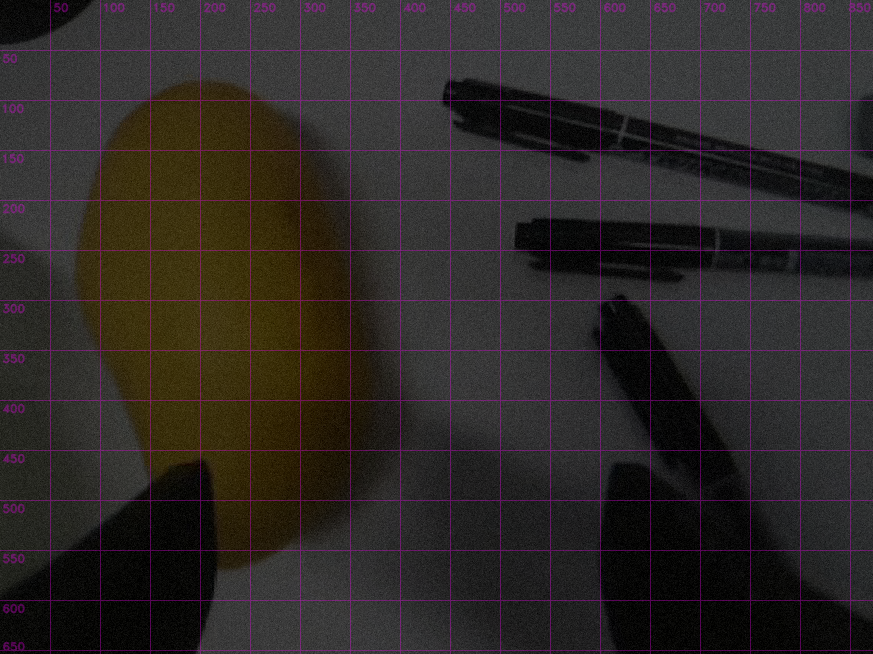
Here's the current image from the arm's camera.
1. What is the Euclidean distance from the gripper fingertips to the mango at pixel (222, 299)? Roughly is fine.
roughly 0.07 meters
